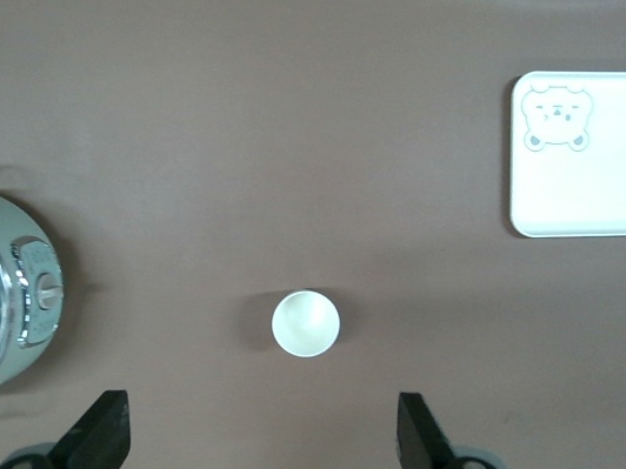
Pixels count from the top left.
| pixel (292, 369) ↔ pixel (548, 99) distance (m) | 0.50 |
| pixel (165, 340) distance from lens (m) | 0.59 |
| pixel (620, 369) depth (m) | 0.66 |
| pixel (292, 369) depth (m) | 0.61 |
| pixel (158, 347) camera depth (m) | 0.59 |
| range to pixel (514, 434) (m) | 0.65 |
